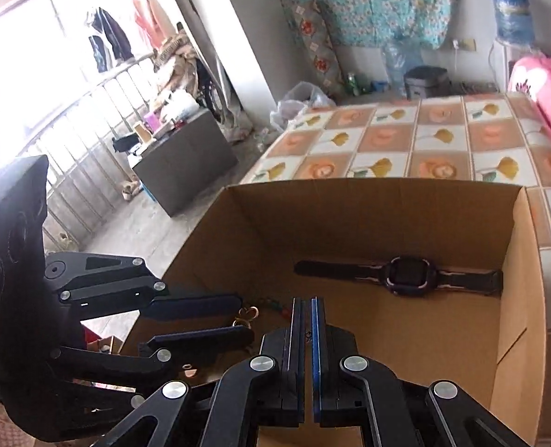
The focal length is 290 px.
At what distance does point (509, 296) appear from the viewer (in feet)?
0.57

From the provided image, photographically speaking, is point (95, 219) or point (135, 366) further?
point (95, 219)

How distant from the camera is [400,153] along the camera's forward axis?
1.399 feet

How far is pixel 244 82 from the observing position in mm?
1751

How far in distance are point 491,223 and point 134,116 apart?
2806 mm

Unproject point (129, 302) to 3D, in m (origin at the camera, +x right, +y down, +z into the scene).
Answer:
(-0.081, 0.042, 0.137)

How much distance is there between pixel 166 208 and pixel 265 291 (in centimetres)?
142.4

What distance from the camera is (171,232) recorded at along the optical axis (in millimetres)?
1519

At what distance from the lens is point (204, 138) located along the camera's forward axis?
5.146 feet

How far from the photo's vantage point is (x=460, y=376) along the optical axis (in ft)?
0.59

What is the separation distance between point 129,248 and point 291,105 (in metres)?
1.34

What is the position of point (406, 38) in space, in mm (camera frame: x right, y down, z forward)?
(819, -1259, 1456)

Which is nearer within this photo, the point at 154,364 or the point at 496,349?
the point at 154,364

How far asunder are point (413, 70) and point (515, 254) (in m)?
1.77

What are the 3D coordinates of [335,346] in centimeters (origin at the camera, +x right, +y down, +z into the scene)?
(1.8, 3.8, 8.1)

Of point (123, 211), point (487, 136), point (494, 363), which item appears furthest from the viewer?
point (123, 211)

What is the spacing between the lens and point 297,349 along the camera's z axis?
80mm

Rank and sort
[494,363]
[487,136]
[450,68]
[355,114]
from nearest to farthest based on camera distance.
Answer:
[494,363] < [487,136] < [355,114] < [450,68]

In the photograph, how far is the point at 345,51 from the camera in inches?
70.19

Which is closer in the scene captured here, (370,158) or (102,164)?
(370,158)

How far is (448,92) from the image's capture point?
54.02 inches

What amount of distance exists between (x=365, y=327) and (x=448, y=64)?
204.3 centimetres

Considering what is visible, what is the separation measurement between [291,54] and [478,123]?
69.75 inches
